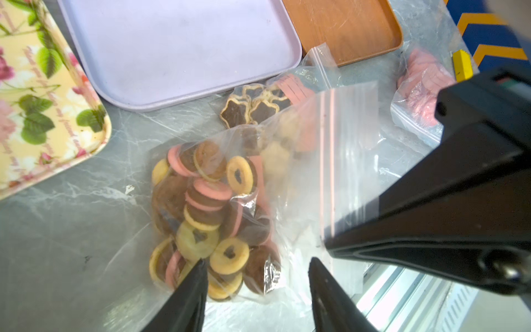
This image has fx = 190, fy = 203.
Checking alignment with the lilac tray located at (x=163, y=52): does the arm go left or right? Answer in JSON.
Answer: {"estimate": "left"}
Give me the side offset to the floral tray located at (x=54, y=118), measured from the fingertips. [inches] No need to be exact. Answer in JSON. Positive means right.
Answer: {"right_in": -6}
